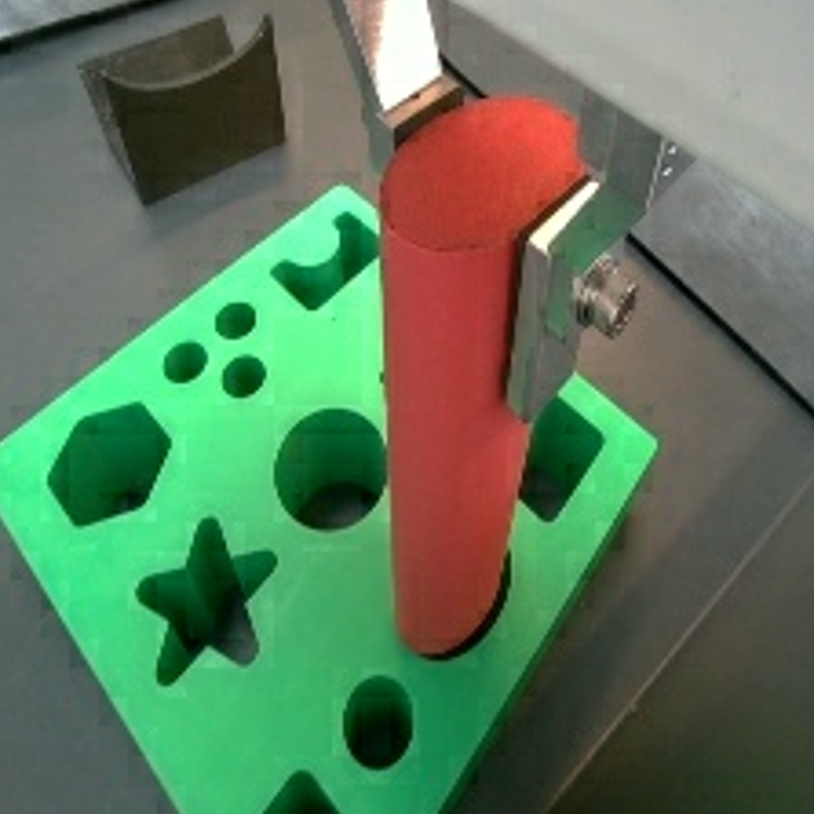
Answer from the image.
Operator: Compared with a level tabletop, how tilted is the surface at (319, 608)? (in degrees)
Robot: 1 degree
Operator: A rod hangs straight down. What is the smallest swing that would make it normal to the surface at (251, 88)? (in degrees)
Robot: 89 degrees
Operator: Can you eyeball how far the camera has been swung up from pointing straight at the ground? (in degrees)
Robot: 40 degrees
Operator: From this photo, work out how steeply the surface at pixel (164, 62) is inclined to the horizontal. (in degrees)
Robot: 51 degrees
